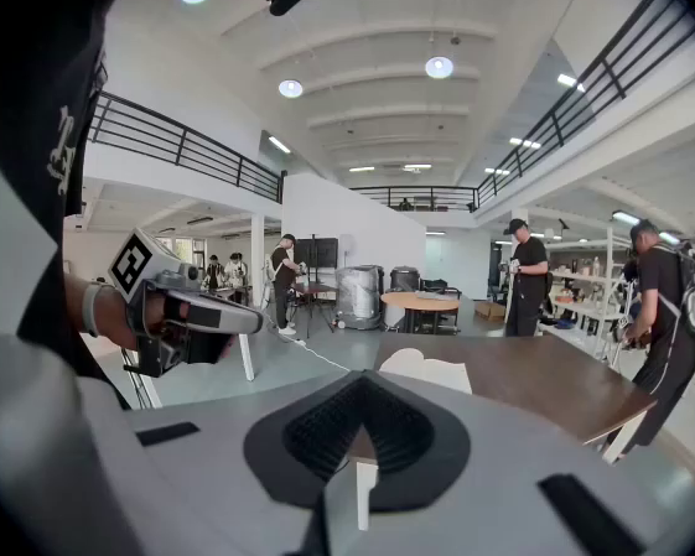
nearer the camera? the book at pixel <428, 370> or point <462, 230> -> book at pixel <428, 370>
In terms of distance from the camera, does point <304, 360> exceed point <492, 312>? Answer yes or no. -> No
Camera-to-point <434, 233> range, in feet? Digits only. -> 19.8
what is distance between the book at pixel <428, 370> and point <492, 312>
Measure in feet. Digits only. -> 11.9
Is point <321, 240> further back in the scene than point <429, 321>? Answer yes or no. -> Yes
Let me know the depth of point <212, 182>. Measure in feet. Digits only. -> 10.6
